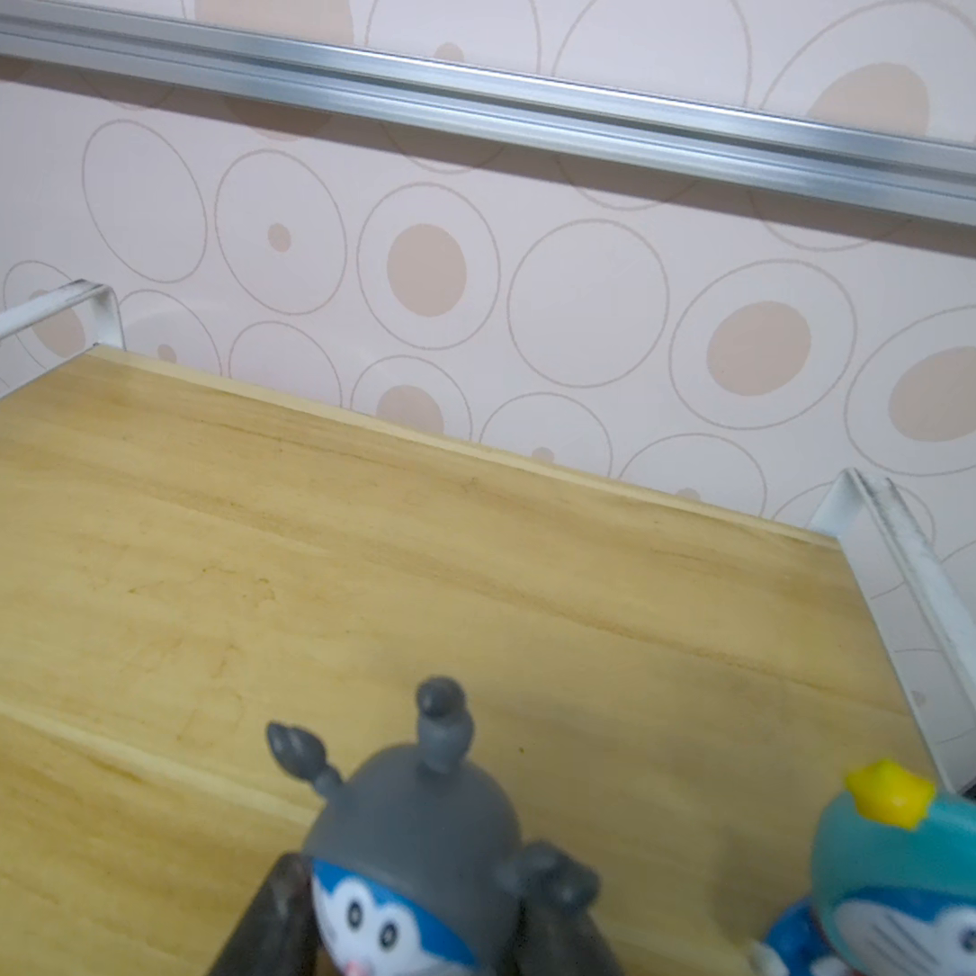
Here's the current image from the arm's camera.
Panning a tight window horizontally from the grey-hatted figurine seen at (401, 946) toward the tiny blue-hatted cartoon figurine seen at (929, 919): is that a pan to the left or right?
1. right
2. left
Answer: 1. right
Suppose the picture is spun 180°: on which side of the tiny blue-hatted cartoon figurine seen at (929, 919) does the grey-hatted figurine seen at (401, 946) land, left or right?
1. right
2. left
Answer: 1. right
